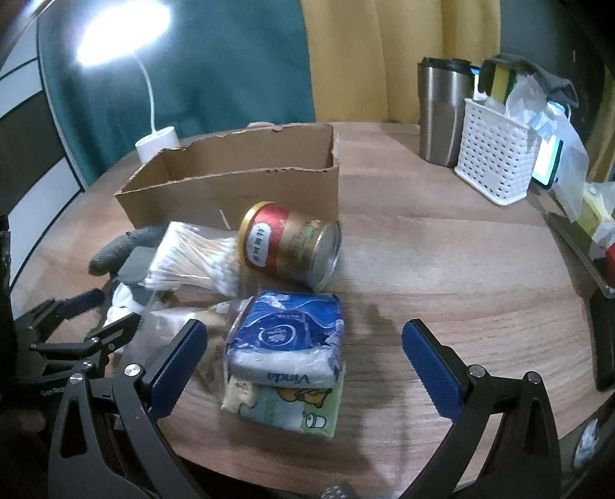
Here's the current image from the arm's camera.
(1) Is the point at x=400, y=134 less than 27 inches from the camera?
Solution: yes
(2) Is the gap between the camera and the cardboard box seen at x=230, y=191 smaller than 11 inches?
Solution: yes
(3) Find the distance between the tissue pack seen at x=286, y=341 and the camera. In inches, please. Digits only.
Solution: 4.6
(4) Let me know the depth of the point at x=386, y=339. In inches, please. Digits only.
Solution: 5.8
